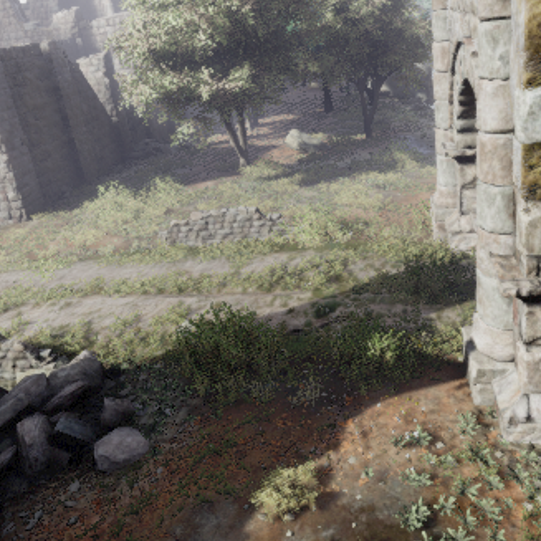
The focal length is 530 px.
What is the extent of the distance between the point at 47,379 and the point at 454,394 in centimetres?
640

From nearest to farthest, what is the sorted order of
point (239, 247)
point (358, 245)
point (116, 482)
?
point (116, 482) → point (358, 245) → point (239, 247)

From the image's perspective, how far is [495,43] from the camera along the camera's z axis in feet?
17.7

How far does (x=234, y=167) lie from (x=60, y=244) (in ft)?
26.2

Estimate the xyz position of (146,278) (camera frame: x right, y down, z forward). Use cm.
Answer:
(-282, 10, 1267)

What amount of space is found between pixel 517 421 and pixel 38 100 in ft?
65.5

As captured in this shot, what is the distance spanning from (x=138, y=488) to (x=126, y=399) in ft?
6.29

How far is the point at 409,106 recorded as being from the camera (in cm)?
3673

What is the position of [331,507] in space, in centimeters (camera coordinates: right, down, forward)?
(72, 261, 641)

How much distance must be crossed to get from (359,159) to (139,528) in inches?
674

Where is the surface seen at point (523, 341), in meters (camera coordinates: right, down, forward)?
(3.07, 0.83, 6.37)

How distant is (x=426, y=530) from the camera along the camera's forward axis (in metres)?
5.94

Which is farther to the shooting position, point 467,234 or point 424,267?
point 467,234

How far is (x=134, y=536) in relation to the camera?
666cm

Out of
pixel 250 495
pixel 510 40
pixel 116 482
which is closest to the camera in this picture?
pixel 510 40

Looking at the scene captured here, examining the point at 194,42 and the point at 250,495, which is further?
the point at 194,42

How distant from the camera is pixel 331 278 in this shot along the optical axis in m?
11.4

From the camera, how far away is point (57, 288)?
1311cm

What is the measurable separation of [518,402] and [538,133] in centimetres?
343

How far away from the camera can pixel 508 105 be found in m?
5.63

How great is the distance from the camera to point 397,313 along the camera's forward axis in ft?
32.0

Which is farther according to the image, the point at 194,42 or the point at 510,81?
the point at 194,42

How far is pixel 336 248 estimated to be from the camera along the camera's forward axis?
488 inches
